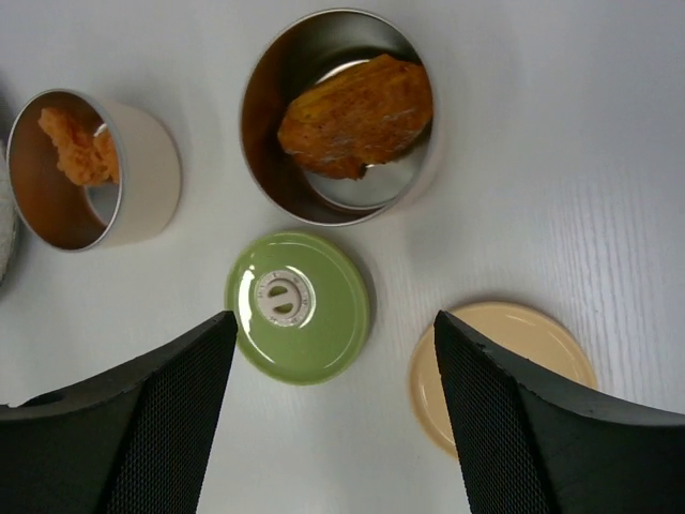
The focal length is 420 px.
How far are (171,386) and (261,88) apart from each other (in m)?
0.203

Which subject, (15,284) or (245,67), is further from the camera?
(15,284)

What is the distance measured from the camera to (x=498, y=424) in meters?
0.092

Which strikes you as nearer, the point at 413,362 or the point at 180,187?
the point at 413,362

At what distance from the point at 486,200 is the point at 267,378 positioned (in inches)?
8.43

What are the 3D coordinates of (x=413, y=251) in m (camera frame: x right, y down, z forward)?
(0.048, -0.006, 0.284)

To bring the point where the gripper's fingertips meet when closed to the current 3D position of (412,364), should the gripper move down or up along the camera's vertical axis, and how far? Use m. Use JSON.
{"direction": "down", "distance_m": 0.050}

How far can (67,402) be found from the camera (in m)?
0.072

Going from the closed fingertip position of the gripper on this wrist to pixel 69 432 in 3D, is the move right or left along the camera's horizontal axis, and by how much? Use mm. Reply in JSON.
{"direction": "left", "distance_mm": 35}

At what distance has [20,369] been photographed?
1.439ft

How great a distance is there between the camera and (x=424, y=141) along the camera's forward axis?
0.267 m

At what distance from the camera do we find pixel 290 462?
1.115 feet

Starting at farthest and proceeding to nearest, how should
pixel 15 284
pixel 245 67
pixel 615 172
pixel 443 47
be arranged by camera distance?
pixel 15 284 → pixel 245 67 → pixel 443 47 → pixel 615 172

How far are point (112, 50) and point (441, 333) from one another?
364 millimetres

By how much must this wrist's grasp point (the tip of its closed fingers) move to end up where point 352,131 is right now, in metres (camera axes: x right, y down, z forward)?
(0.009, -0.093, 0.088)

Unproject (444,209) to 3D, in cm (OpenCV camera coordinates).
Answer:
(6.7, -3.3, 27.4)

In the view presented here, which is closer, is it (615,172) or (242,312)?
(615,172)

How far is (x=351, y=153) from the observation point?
25.6 centimetres

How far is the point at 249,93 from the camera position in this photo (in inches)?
9.55

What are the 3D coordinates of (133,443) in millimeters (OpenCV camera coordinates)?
(-39, 34, 77)

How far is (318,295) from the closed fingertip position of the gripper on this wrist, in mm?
156

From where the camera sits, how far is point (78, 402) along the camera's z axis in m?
0.072

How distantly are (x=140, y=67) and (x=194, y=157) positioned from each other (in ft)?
0.292

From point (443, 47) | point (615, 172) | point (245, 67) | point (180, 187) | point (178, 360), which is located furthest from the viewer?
point (180, 187)

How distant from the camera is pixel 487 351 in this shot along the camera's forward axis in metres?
0.106

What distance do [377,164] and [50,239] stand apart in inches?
9.92

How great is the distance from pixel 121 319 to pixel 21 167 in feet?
0.482
